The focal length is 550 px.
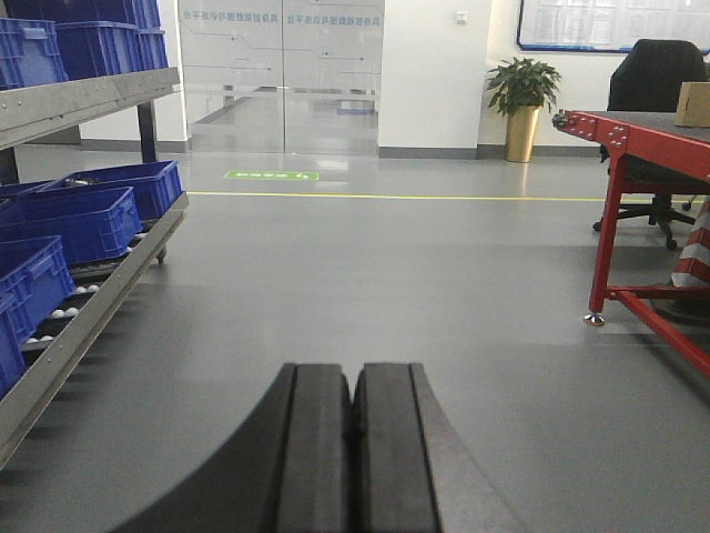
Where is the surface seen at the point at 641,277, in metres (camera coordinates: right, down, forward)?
(1.377, 0.160, 2.554)

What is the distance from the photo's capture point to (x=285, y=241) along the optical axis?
2873mm

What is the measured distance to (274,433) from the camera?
0.304 feet

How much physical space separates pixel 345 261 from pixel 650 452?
1507 mm

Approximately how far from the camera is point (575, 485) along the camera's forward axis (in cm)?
133.4

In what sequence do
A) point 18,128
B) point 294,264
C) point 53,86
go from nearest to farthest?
1. point 18,128
2. point 53,86
3. point 294,264

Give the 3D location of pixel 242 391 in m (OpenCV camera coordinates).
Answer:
(-0.311, 0.449, 1.645)

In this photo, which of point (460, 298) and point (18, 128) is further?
point (460, 298)

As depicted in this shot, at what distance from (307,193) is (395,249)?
1.184m

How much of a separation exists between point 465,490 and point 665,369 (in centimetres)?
206.8

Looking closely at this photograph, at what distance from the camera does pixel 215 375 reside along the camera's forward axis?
171.7 centimetres

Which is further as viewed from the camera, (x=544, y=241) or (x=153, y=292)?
(x=544, y=241)

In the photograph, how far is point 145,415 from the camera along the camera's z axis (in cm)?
152.7

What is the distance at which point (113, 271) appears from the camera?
5.148 ft

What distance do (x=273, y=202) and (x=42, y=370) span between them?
249.1 centimetres

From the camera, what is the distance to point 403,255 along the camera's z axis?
2.721 metres

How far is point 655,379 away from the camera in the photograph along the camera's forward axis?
1.772 m

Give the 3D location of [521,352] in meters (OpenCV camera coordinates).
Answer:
(0.612, 0.382, 1.897)

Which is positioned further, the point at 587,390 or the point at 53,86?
the point at 587,390

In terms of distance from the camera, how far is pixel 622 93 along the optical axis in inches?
126.55

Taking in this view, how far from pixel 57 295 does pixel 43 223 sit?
0.362m

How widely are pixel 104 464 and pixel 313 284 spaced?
1175 millimetres

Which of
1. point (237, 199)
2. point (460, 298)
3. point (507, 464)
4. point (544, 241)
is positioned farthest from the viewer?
point (237, 199)
